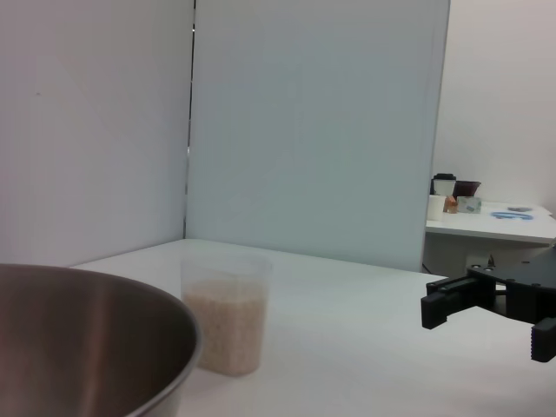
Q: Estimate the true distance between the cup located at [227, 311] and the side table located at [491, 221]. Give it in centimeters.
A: 136.5 cm.
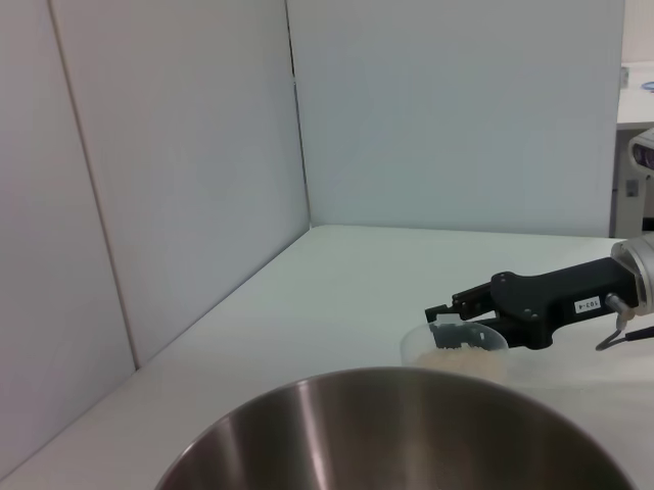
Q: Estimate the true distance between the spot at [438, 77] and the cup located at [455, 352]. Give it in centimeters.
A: 44.3 cm.
